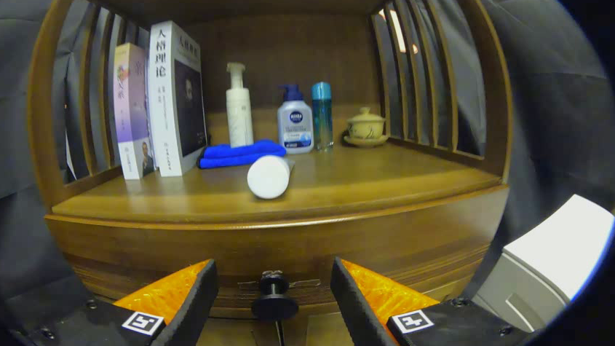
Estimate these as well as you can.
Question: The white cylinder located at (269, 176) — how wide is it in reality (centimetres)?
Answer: 3.7 centimetres

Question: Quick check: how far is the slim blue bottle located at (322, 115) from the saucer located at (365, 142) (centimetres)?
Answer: 9.9 centimetres

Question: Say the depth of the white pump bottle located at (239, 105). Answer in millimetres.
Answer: 395 millimetres

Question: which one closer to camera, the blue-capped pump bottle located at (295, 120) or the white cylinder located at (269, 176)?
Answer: the white cylinder

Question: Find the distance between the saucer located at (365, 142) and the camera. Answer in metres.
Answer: 0.421 metres

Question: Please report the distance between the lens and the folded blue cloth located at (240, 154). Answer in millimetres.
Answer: 359 millimetres

